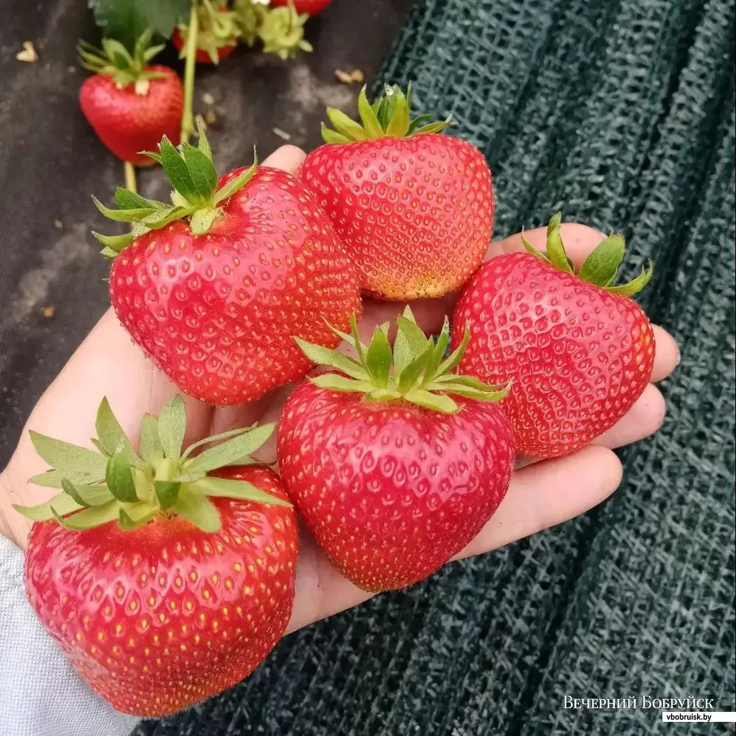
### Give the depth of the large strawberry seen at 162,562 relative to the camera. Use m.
0.259

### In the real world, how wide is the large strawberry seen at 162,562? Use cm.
6.4

